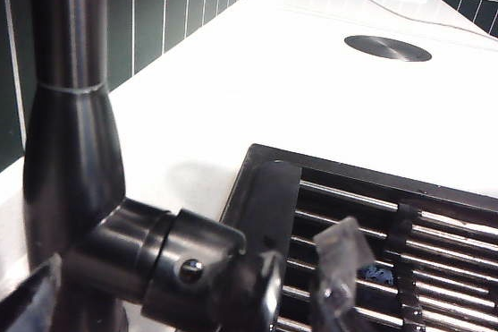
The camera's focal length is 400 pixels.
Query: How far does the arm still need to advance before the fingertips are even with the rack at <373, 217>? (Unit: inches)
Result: 8.4 inches forward.
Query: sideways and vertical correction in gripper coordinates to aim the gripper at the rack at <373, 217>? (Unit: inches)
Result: The gripper should go 5.7 inches right and 6.9 inches down.
